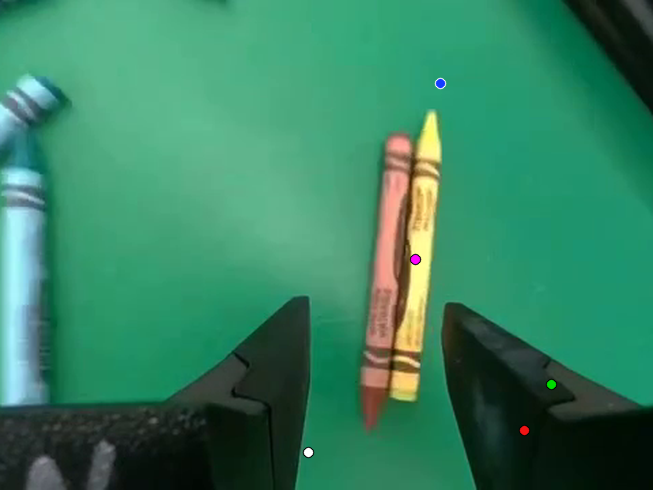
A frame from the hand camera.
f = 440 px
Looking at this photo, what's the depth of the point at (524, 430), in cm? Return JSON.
{"answer_cm": 7}
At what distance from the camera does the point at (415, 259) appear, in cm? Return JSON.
{"answer_cm": 12}
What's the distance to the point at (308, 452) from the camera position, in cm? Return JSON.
{"answer_cm": 12}
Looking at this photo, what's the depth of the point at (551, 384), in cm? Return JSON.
{"answer_cm": 6}
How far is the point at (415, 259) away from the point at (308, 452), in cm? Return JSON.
{"answer_cm": 6}
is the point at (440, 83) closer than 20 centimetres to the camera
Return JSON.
{"answer": true}
